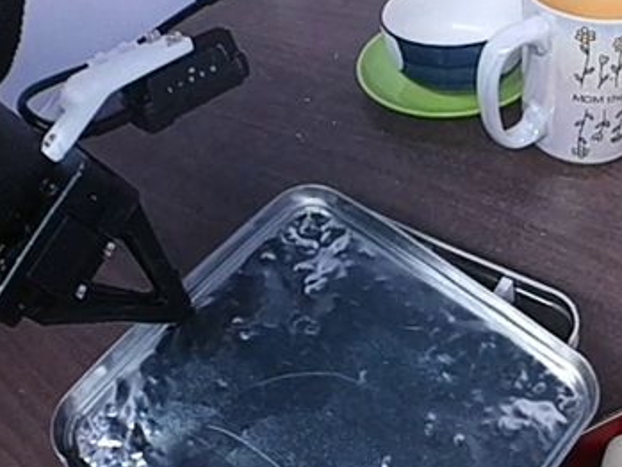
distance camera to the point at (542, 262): 34 centimetres
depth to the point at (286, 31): 59 centimetres
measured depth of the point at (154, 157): 50 centimetres
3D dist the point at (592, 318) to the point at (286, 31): 42 centimetres
